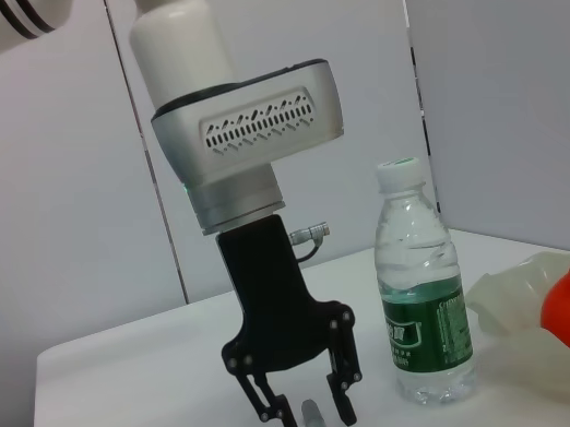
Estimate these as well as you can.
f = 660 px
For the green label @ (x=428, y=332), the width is 5.7 cm.
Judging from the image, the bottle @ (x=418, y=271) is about 18.0 cm long.
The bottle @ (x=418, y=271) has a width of 5.9 cm.
